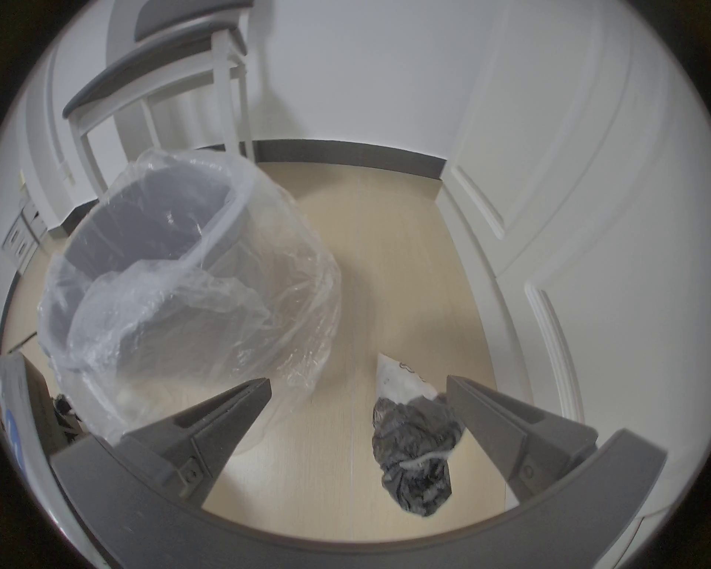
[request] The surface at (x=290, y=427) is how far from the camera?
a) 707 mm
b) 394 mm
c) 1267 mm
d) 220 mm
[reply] d
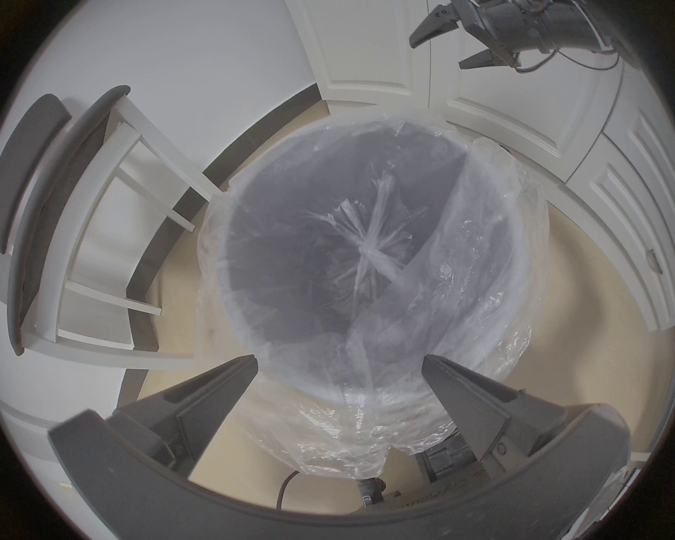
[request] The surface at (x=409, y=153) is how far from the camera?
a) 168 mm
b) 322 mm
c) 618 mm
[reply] a
